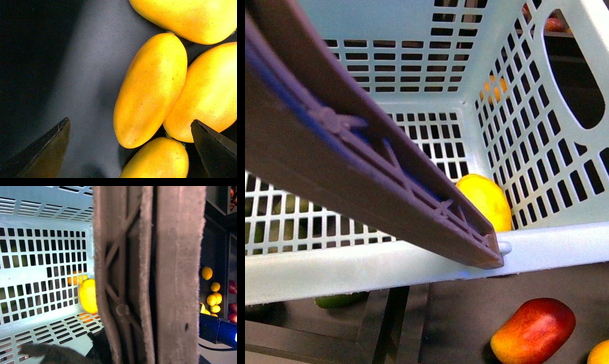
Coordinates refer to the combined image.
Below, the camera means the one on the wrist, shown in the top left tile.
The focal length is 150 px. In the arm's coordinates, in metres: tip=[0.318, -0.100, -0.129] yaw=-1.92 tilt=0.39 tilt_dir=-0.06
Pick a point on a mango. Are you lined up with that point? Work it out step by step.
Mango: at (151, 89)
Going straight down, the gripper lands at: (131, 111)
Offset right in the picture ≈ 0.016 m
Offset up in the picture ≈ 0.021 m
Picture right, in the arm's axes = (cos(yaw), sin(yaw)) = (cos(-1.92), sin(-1.92)) = (-0.342, -0.940)
Picture up, in the arm's axes = (-sin(yaw), cos(yaw)) = (0.940, -0.342)
Move = offset right × picture right + offset up × picture up = 0.016 × (-0.342, -0.940) + 0.021 × (0.940, -0.342) = (0.014, -0.022) m
New position = tip + move = (0.318, -0.100) + (0.014, -0.022) = (0.332, -0.122) m
Distance to move = √(0.014² + (-0.022)²) = 0.026 m
Lined up (within 0.02 m)? 0.026 ≥ 0.02, so no
